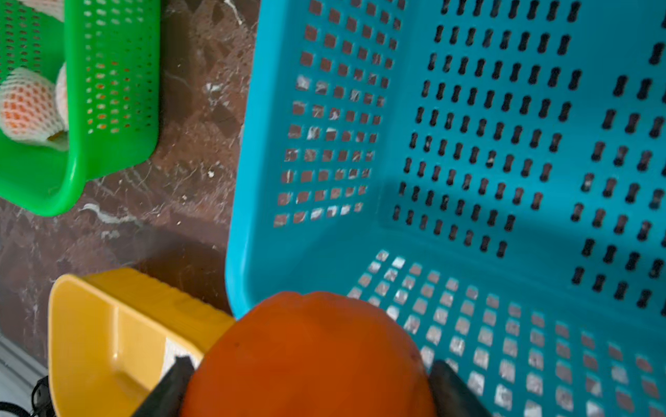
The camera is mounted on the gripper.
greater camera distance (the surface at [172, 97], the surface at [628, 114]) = surface at [172, 97]
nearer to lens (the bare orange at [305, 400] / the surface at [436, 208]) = bare orange at [305, 400]
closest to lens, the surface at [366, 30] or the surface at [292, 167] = surface at [292, 167]
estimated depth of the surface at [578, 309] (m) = 0.200
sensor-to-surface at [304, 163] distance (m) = 0.175
